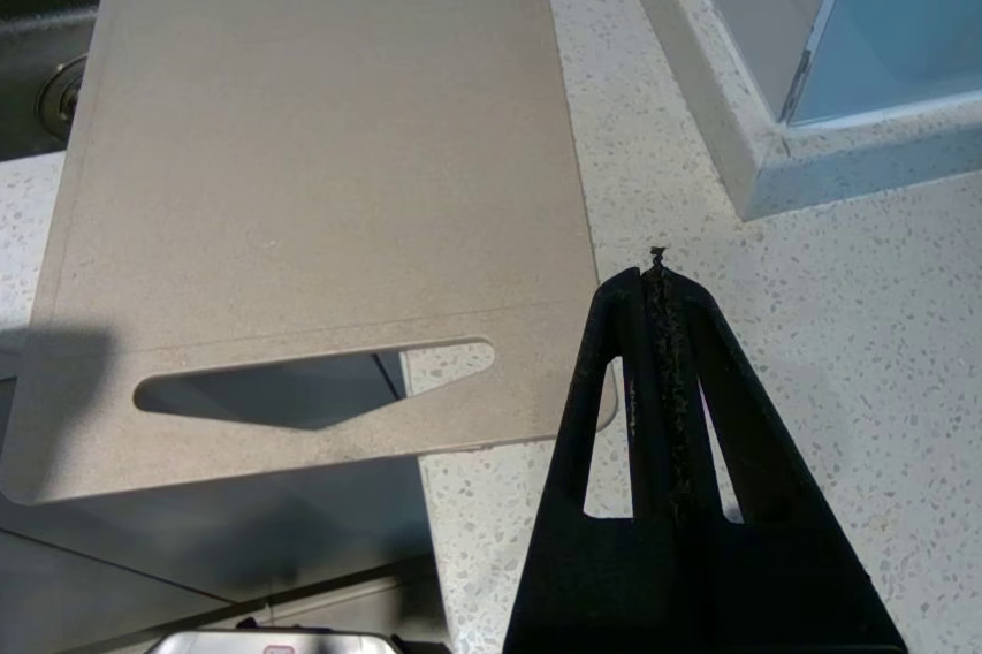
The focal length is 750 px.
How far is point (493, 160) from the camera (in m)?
0.37
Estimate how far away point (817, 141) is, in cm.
32.8
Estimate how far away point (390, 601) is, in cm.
111.4
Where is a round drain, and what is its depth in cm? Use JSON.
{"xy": [48, 105], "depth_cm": 66.5}
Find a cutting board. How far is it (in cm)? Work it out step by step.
Position in the image: (319, 205)
Endpoints: (58, 202), (583, 202)
Apparent span = 583 - 58 = 525 px
Physical span ≈ 25.1 cm
Depth = focal length · physical span / apparent span = 750 · 25.1 / 525 = 35.9 cm
